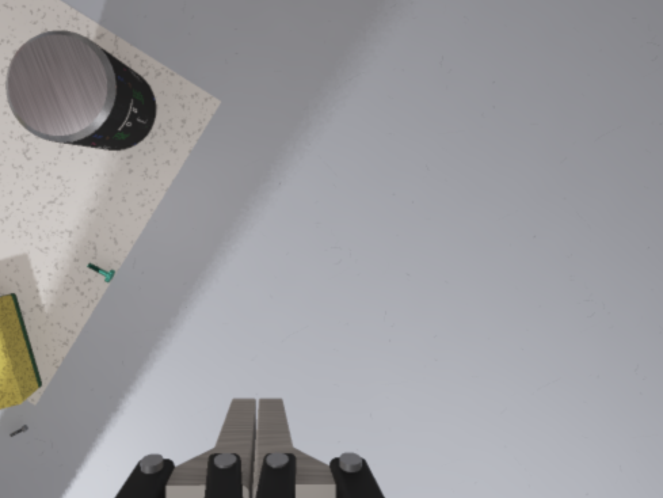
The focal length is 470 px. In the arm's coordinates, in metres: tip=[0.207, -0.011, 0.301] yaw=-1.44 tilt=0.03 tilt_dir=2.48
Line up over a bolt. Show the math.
Bolt: pixel (102, 272)
Going straight down, the gripper lands at: (275, 258)
Gap right in the image ≈ -0.154 m
Gap up in the image ≈ -0.010 m
Image right, in the arm's axes = (cos(yaw), sin(yaw)) = (cos(-1.44), sin(-1.44)) = (0.130, -0.991)
Image up, in the arm's axes = (-sin(yaw), cos(yaw)) = (0.991, 0.130)
Move = gap right * image right + gap up * image up = -0.154 * (0.130, -0.991) + (-0.010) * (0.991, 0.130) = (-0.030, 0.151) m
New position = tip + move = (0.207, -0.011) + (-0.030, 0.151) = (0.177, 0.140) m
Distance to move = sqrt((-0.030)^2 + 0.151^2) = 0.154 m
Lined up already (within 0.02 m)? 0.154 >= 0.02, so no
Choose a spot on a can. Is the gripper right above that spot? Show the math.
Can: pixel (77, 94)
Going straight down, the gripper lands at: (275, 258)
Gap right in the image ≈ -0.127 m
Gap up in the image ≈ 0.129 m
Image right, in the arm's axes = (cos(yaw), sin(yaw)) = (cos(-1.44), sin(-1.44)) = (0.130, -0.991)
Image up, in the arm's axes = (-sin(yaw), cos(yaw)) = (0.991, 0.130)
Move = gap right * image right + gap up * image up = -0.127 * (0.130, -0.991) + 0.129 * (0.991, 0.130) = (0.111, 0.143) m
New position = tip + move = (0.207, -0.011) + (0.111, 0.143) = (0.318, 0.132) m
Distance to move = sqrt(0.111^2 + 0.143^2) = 0.181 m
Lined up (within 0.02 m)? 0.181 >= 0.02, so no
